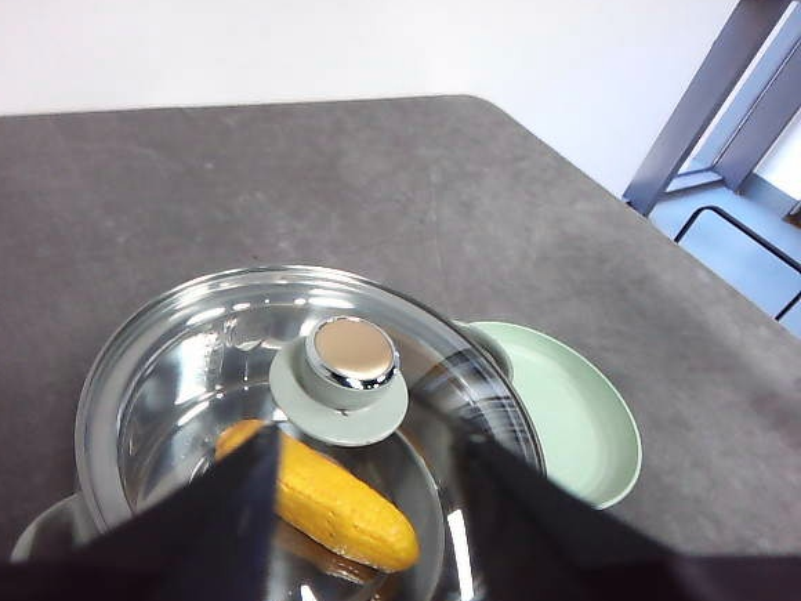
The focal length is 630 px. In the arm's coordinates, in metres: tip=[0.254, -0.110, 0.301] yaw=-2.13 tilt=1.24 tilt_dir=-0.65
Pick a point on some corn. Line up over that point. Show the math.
Corn: at (333, 499)
Where the gripper would land: below the image
Offset right in the image ~ 0.023 m
Offset up in the image ~ 0.098 m
Image right, in the arm's axes = (cos(yaw), sin(yaw)) = (cos(-2.13), sin(-2.13)) = (-0.531, -0.848)
Image up, in the arm's axes = (-sin(yaw), cos(yaw)) = (0.848, -0.531)
Move = offset right * image right + offset up * image up = 0.023 * (-0.531, -0.848) + 0.098 * (0.848, -0.531) = (0.071, -0.072) m
Target = tip + move = (0.254, -0.110) + (0.071, -0.072) = (0.325, -0.182) m
Distance to move = sqrt(0.071**2 + (-0.072)**2) = 0.101 m
Already lined up (within 0.02 m)? 0.101 >= 0.02, so no
